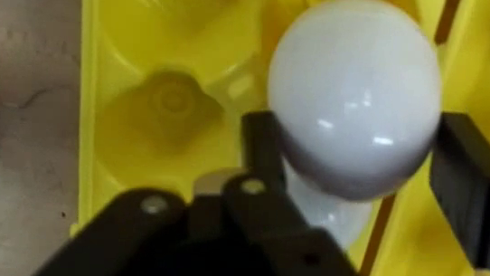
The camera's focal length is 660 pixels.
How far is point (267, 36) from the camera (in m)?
0.199
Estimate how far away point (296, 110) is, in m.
0.163
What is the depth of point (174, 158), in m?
0.228
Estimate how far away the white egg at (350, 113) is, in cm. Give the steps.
Real size: about 4.6 cm
Edge pixels: (276, 50), (417, 169)
Size in the image = sqrt((417 - 276)^2 + (169 - 50)^2) = 185 px
Distance = focal length * real size / size in the image = 660 * 4.6 / 185 = 16.4 cm
